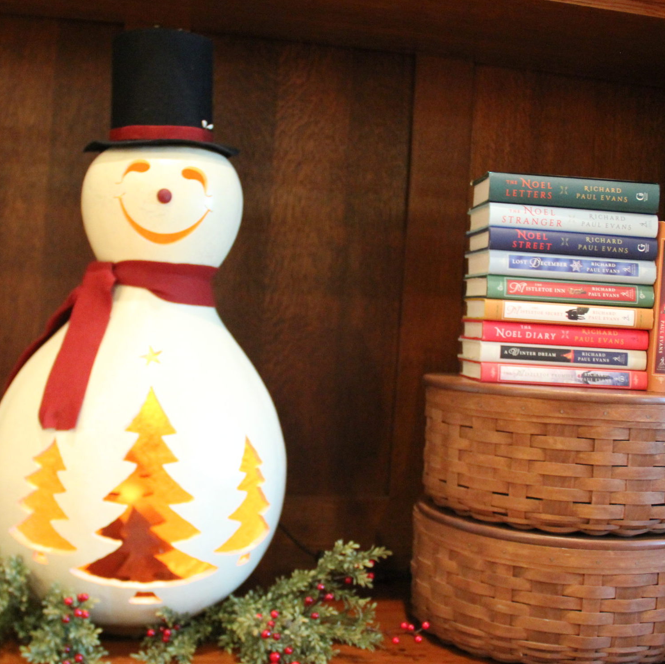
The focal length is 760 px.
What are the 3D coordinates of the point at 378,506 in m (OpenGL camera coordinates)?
(0.07, -0.27, -1.17)

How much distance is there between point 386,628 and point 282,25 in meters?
0.82

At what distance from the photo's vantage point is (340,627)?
89 cm

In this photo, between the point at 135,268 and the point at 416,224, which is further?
the point at 416,224

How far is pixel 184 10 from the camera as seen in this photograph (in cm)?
103

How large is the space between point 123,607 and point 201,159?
50 centimetres

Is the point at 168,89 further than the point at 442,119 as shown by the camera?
No

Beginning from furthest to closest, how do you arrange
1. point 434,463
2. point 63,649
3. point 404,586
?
point 404,586 > point 434,463 > point 63,649

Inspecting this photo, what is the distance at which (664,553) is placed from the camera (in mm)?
871

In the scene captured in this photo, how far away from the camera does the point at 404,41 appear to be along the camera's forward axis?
111 centimetres

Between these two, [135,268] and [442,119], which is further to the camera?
[442,119]

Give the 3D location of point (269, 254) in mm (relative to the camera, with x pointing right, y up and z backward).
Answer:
(-93, 116, -1141)

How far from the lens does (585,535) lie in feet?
2.86

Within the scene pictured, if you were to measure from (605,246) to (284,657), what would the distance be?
2.03 ft

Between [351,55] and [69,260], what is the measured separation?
515 millimetres

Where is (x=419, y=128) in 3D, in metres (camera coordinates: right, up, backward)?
(0.13, 0.31, -1.16)

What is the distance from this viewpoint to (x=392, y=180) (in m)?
1.17

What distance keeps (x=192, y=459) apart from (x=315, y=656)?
26 centimetres

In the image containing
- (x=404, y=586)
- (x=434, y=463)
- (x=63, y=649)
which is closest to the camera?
(x=63, y=649)

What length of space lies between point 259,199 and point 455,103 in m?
0.33

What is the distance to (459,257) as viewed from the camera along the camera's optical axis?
3.85 ft

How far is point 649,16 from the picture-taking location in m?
0.94

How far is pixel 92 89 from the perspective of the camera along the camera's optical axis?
3.59 ft
